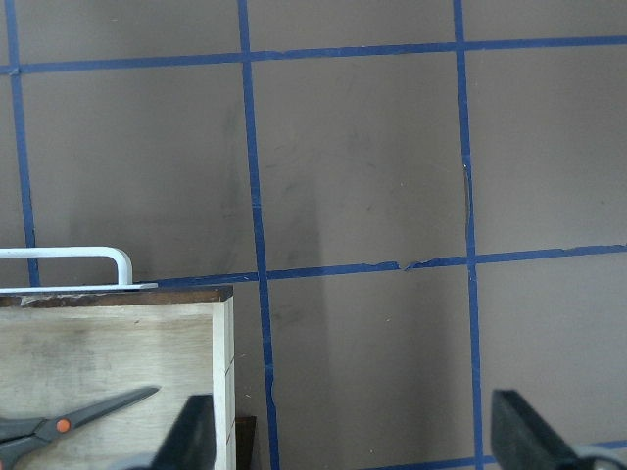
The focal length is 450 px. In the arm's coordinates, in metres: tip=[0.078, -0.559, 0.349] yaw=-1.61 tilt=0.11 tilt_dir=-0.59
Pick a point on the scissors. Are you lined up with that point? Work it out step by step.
Scissors: pixel (23, 436)
Spot straight below the gripper: (310, 285)
Offset right in the picture ≈ -0.243 m
Offset up in the picture ≈ -0.105 m
Picture right, in the arm's axes = (cos(yaw), sin(yaw)) = (cos(-1.61), sin(-1.61)) = (-0.039, -0.999)
Picture up, in the arm's axes = (-sin(yaw), cos(yaw)) = (0.999, -0.039)
Move = offset right · picture right + offset up · picture up = -0.243 · (-0.039, -0.999) + (-0.105) · (0.999, -0.039) = (-0.095, 0.247) m
Goal = tip + move = (0.078, -0.559) + (-0.095, 0.247) = (-0.017, -0.312) m
Length of the move = √((-0.095)² + 0.247²) = 0.265 m
Lined up (within 0.02 m)? 0.265 ≥ 0.02, so no
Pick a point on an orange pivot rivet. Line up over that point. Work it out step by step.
Orange pivot rivet: pixel (64, 425)
Spot straight below the gripper: (310, 285)
Offset right in the picture ≈ -0.210 m
Offset up in the picture ≈ -0.096 m
Picture right, in the arm's axes = (cos(yaw), sin(yaw)) = (cos(-1.61), sin(-1.61)) = (-0.039, -0.999)
Picture up, in the arm's axes = (-sin(yaw), cos(yaw)) = (0.999, -0.039)
Move = offset right · picture right + offset up · picture up = -0.210 · (-0.039, -0.999) + (-0.096) · (0.999, -0.039) = (-0.088, 0.214) m
Goal = tip + move = (0.078, -0.559) + (-0.088, 0.214) = (-0.010, -0.345) m
Length of the move = √((-0.088)² + 0.214²) = 0.231 m
Lined up to begin with (within 0.02 m)? 0.231 ≥ 0.02, so no
